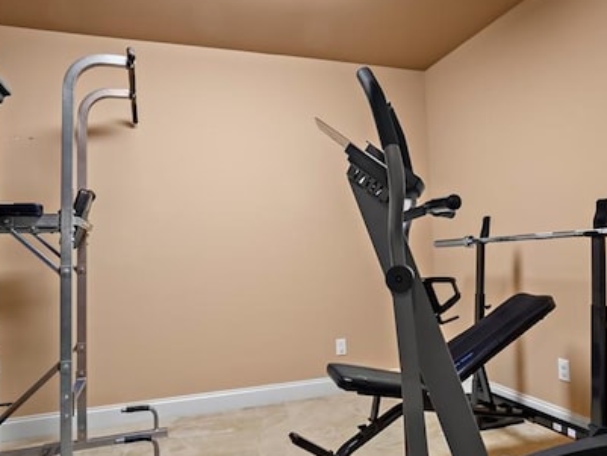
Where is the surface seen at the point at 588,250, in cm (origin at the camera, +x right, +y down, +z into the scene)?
(144, 11, 220)

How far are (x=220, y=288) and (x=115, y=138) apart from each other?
1.15 meters

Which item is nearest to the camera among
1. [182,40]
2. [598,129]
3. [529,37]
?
[598,129]

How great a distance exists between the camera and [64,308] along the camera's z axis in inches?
82.8

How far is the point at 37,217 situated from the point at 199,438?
1.42 m

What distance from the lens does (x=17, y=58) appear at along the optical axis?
3037 millimetres

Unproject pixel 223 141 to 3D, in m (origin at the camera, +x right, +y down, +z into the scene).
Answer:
(-0.53, -0.57, 3.28)

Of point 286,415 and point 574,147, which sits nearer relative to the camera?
point 574,147

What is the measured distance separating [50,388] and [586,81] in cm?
342

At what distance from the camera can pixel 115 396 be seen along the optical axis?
2.95 metres

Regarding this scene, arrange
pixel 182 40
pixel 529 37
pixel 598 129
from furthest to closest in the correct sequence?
1. pixel 182 40
2. pixel 529 37
3. pixel 598 129

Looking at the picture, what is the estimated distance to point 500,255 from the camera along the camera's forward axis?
2846 millimetres

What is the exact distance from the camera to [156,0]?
9.02 feet

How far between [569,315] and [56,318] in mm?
2946

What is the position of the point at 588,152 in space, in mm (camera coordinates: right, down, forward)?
(1437, -382, 2241)

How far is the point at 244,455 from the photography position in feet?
7.60

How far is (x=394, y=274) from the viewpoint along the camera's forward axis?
3.35 feet

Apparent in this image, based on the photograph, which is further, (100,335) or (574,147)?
(100,335)

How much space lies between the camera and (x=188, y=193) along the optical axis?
320 cm

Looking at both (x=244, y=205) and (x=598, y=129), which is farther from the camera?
(x=244, y=205)

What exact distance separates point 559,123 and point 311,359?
7.13ft

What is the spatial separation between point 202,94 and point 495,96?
1.92 m

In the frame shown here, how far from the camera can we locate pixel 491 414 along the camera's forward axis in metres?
2.27
